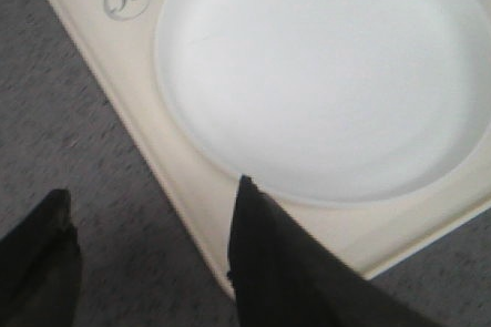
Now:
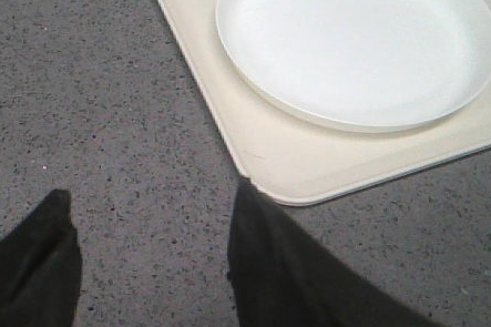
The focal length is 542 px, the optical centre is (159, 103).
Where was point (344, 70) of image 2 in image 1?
[316, 109]
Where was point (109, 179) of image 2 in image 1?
hidden
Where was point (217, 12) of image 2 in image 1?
[158, 63]
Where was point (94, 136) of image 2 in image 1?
hidden
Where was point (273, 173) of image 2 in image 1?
hidden
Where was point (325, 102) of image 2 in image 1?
[302, 159]
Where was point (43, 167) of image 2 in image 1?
out of view
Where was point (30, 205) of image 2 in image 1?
out of view
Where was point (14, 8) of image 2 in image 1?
out of view
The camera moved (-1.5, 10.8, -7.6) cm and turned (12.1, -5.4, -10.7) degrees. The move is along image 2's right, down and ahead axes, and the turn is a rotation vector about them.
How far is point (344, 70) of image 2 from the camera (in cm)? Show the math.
Same point in image 1: (316, 109)
Lens distortion: small
Corrected for the turn = (316, 109) rotated by (-12.1, 5.4, 10.7) degrees = (364, 263)
Disparity in y = 263 - 70 = 193 px
Pixels from centre = 263 - 103 = 160 px
Depth = (focal length * move down - pixels from centre * move ahead) / disparity = (542 * 10.8 - 160 * (-7.6)) / 193 = (5853.6 - (-1216)) / 193 = 7069.6 / 193 = 36.6 cm
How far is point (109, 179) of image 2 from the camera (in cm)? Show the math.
Same point in image 1: hidden, so can't triangulate
Depth by eye ~ 32.4 cm
